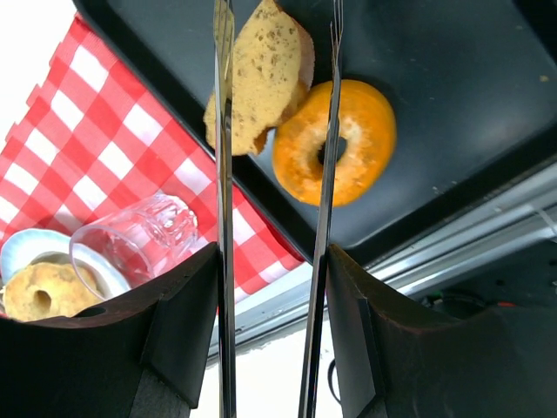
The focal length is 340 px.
In the left-right direction, the tray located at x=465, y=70 is displaced from the claw by 0.127 m right.
For the fingertips to be even with the tray, the arm must advance 0.139 m.
For the fingertips to be even with the bread located at x=273, y=61, the arm must advance 0.129 m.
